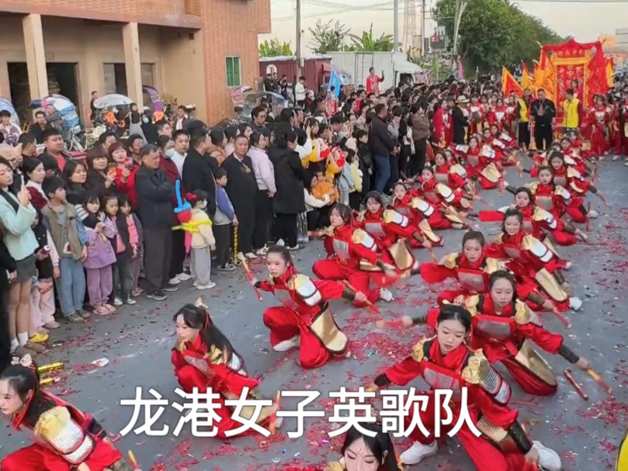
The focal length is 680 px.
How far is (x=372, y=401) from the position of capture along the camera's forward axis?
4.08 meters

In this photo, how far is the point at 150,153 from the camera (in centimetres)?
584

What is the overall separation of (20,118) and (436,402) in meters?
11.8

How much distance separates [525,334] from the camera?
3.86 meters

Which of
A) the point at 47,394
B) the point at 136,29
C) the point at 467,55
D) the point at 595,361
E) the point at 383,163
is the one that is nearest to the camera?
the point at 47,394

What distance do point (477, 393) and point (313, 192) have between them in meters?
4.93

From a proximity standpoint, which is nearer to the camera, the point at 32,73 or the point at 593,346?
the point at 593,346

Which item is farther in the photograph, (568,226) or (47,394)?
(568,226)

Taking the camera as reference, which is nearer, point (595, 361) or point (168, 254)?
point (595, 361)

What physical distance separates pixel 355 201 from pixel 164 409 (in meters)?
5.42

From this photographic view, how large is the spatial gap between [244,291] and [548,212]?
10.5 feet

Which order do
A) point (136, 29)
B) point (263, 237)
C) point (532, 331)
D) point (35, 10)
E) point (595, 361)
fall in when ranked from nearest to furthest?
point (532, 331)
point (595, 361)
point (263, 237)
point (35, 10)
point (136, 29)

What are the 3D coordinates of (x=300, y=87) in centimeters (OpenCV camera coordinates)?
(-36, -387, 1778)

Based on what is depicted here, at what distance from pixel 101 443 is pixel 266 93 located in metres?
14.3

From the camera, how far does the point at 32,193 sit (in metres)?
5.12

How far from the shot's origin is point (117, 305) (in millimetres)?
5899

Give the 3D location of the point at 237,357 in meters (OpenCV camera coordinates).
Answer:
(-0.43, 0.69, 3.85)

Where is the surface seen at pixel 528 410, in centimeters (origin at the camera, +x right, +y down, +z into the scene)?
(126, 103, 401)

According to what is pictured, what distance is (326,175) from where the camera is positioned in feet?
26.5

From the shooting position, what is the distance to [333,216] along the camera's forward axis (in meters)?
5.98

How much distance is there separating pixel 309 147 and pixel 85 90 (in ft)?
26.6

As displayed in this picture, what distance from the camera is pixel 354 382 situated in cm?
446

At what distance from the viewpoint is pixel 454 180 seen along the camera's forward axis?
9.36 m
